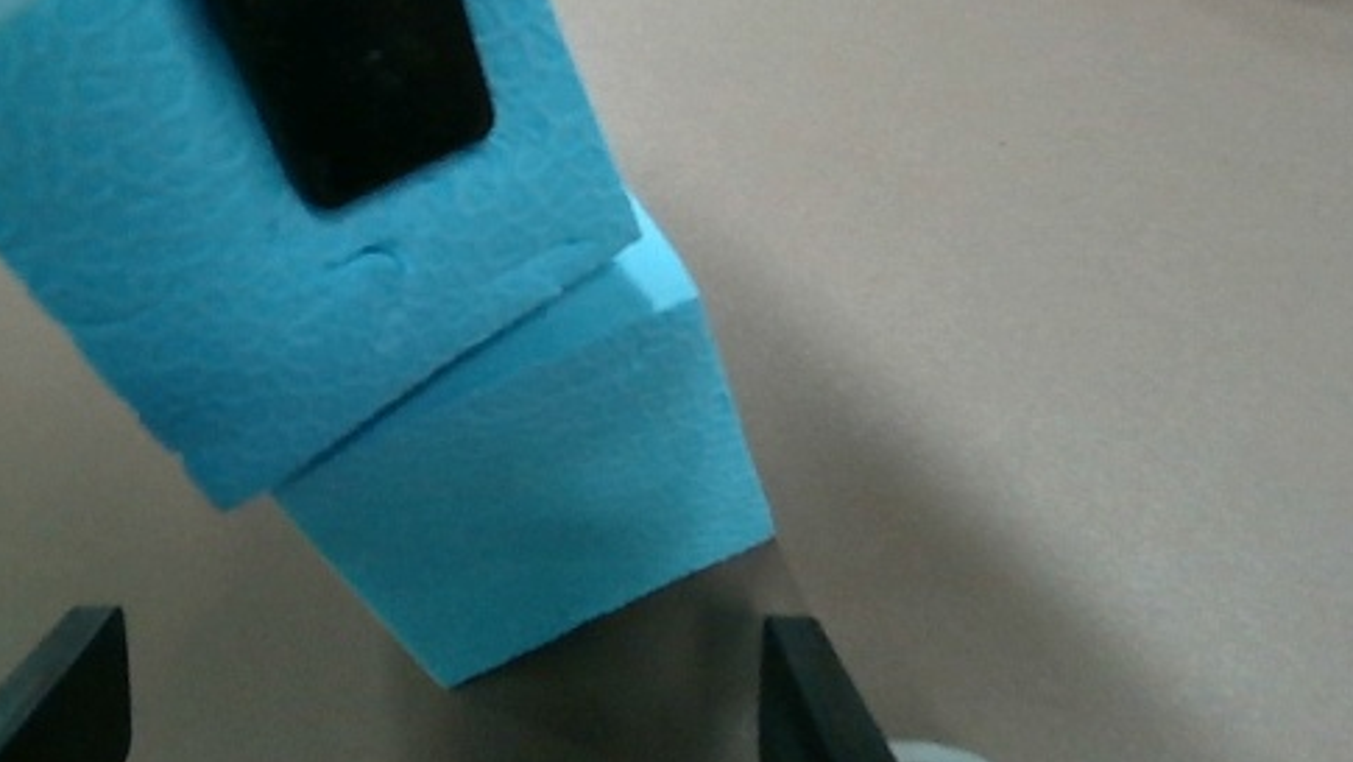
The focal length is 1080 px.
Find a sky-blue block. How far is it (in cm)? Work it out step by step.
Pixel: (564, 475)
Opposite edges: (381, 619), (721, 366)
Span in the image = √((721 − 381)² + (619 − 366)²) = 424 px
True span ≈ 6.1 cm
Depth = focal length × true span / span in the image = 1080 × 6.1 / 424 = 15.5 cm
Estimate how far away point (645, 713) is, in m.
0.162
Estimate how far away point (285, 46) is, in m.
0.096
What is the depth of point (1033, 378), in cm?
18.0
